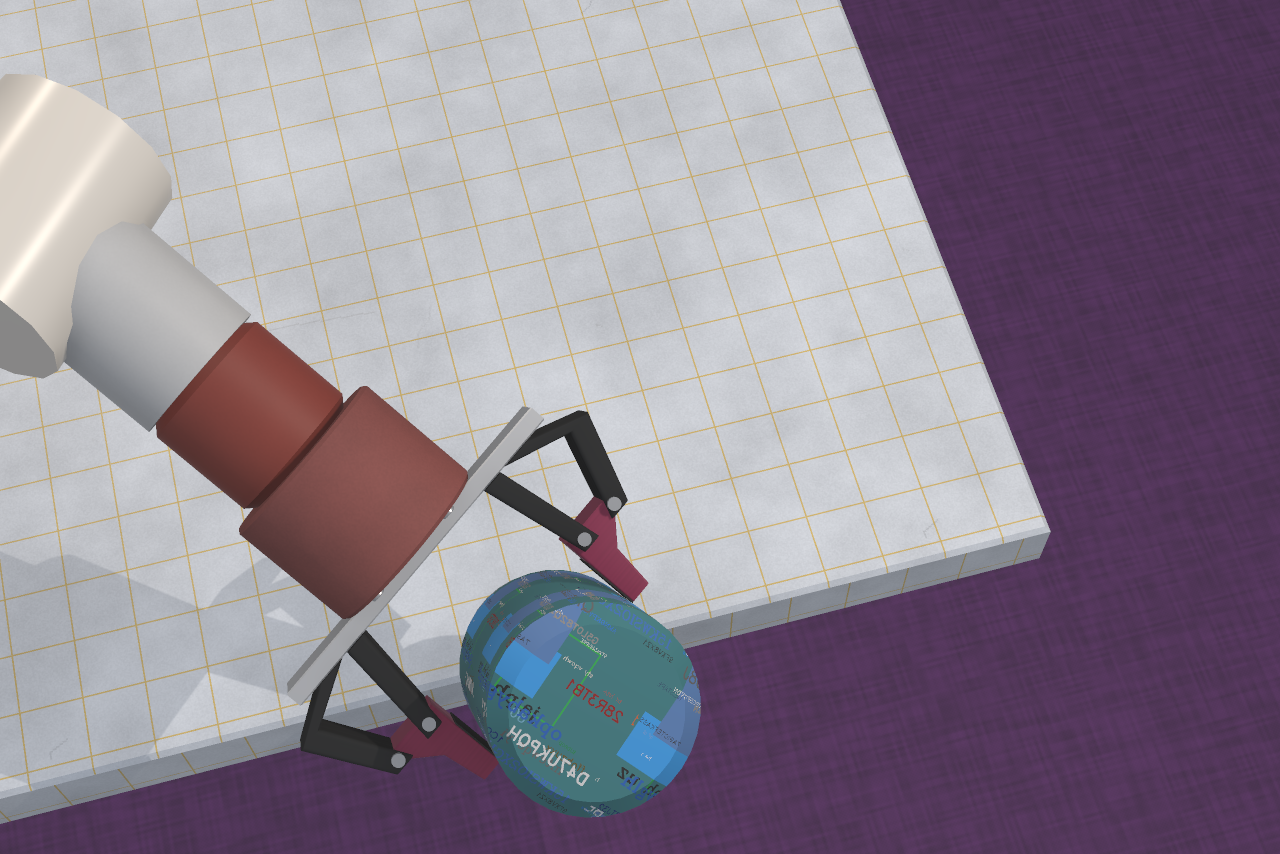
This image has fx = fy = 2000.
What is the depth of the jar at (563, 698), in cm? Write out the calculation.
Actual size ~ 6.5 cm
Opposite edges: (487, 741), (674, 638)
Size in pixels = sqrt((674 - 487)**2 + (741 - 638)**2) = 213 px
Distance = focal length * actual size / size in pixels = 2000 * 6.5 / 213 = 61.0 cm
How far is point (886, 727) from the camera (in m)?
1.46
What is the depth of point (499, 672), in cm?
60.2
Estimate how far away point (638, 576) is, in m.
0.65
